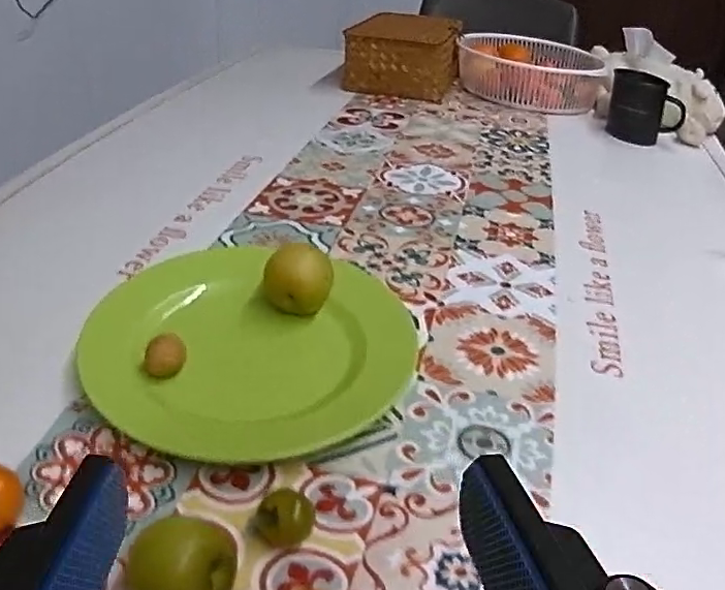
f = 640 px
Looking at the spot at column 466, row 328 and the spot at column 233, row 49, what sits nearer the lens is the spot at column 466, row 328.
Looking at the spot at column 559, row 84 and the spot at column 674, row 561, what sits nearer the lens is the spot at column 674, row 561.
Looking at the spot at column 333, row 206 and the spot at column 420, row 441, what sits nearer the lens is the spot at column 420, row 441.
